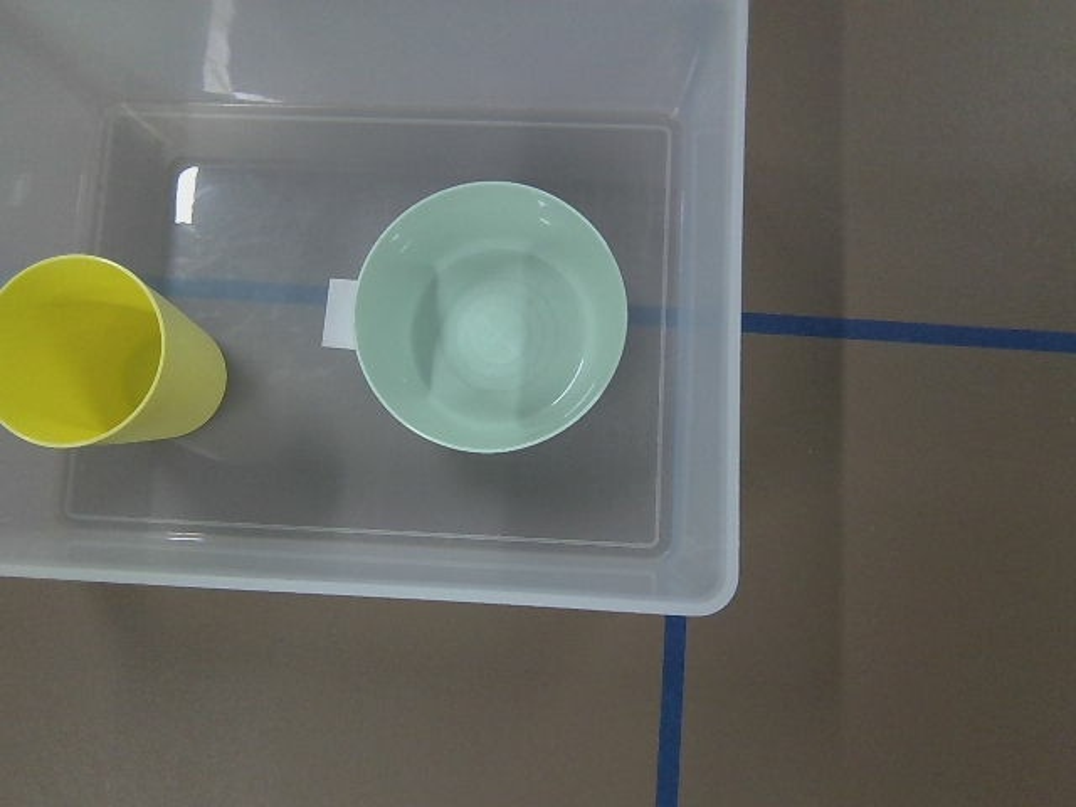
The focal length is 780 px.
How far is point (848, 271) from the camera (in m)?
0.383
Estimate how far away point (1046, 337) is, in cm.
37.5
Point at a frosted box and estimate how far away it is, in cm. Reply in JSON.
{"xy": [705, 505], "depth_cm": 30.8}
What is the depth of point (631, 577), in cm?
33.5
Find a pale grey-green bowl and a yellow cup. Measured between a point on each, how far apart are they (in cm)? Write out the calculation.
Pale grey-green bowl: pixel (495, 318), depth ~ 38.7 cm
Yellow cup: pixel (94, 350), depth ~ 36.5 cm
Difference in the image plane ~ 18.6 cm
Depth difference = 38.7 - 36.5 = 2.2 cm
Total distance = sqrt(difference in the image plane**2 + depth difference**2) = sqrt(18.6**2 + 2.2**2) = 18.7 cm
